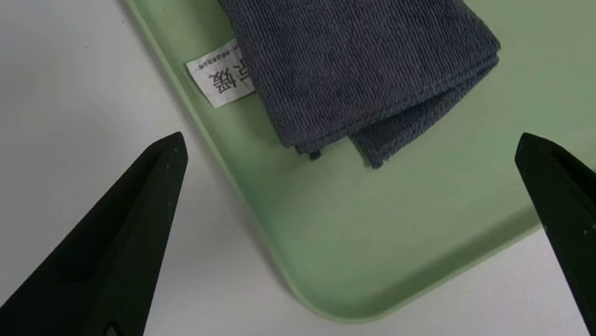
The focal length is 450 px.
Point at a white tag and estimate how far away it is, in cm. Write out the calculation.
Location: (222, 76)
Edge pixels: (210, 52), (234, 100)
Size in pixels = sqrt((234 - 210)^2 + (100 - 52)^2) = 54 px
Actual size ≈ 2.5 cm
Depth = focal length * actual size / size in pixels = 450 * 2.5 / 54 = 20.8 cm
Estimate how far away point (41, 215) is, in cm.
21.8
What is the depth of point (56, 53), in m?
0.214
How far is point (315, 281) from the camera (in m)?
0.223
